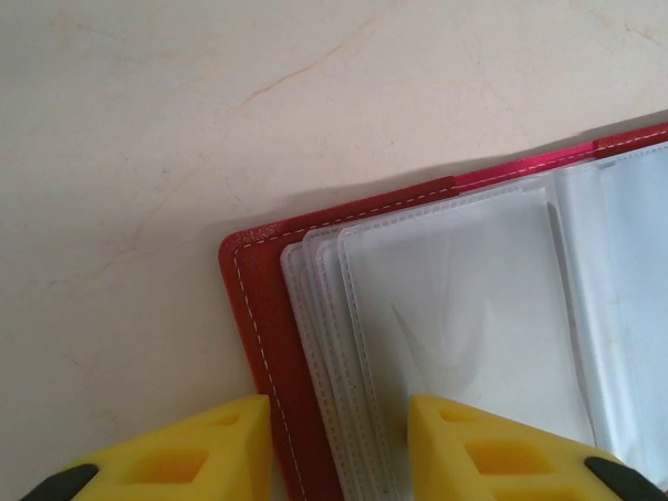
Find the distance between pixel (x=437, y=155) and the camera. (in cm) The depth is 10.7 centimeters.
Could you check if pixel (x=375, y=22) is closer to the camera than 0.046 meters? No
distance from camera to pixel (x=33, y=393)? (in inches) Somewhere near 3.4 inches.
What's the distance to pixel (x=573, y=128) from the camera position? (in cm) Somewhere near 11.8 centimeters.
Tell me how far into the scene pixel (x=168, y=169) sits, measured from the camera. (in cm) About 9.1 centimeters from the camera.
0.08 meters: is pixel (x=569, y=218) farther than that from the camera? Yes
